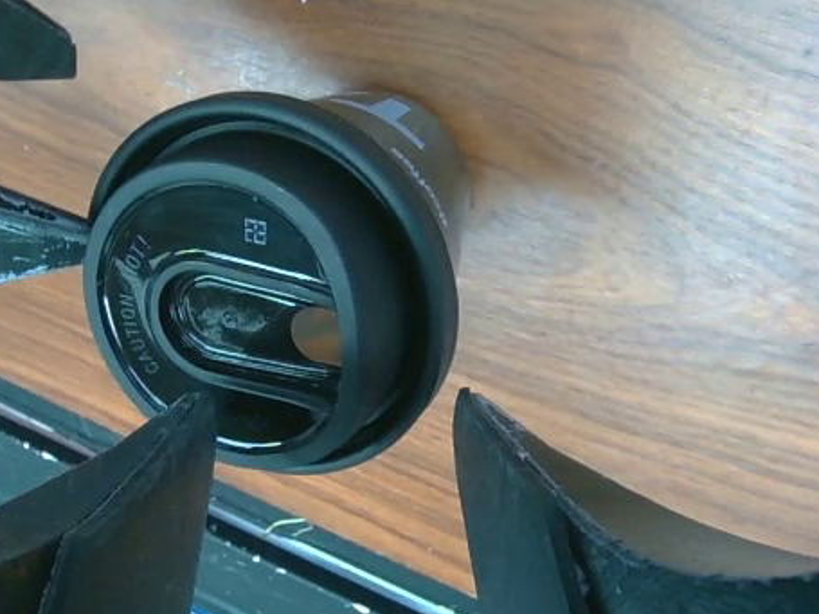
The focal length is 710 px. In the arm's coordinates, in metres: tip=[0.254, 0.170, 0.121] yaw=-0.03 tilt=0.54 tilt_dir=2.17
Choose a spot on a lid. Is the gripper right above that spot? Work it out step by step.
Lid: at (261, 303)
Going straight down, the gripper lands at: (331, 399)
Error right in the picture ≈ -0.015 m
Error up in the picture ≈ 0.021 m
Picture right, in the arm's axes = (cos(yaw), sin(yaw)) = (cos(-0.03), sin(-0.03)) = (1.000, -0.030)
Picture up, in the arm's axes = (-sin(yaw), cos(yaw)) = (0.030, 1.000)
Move = error right × picture right + error up × picture up = -0.015 × (1.000, -0.030) + 0.021 × (0.030, 1.000) = (-0.014, 0.021) m
Goal = tip + move = (0.254, 0.170) + (-0.014, 0.021) = (0.240, 0.191) m
Length of the move = √((-0.014)² + 0.021²) = 0.025 m
Lined up (within 0.02 m)? 0.025 ≥ 0.02, so no
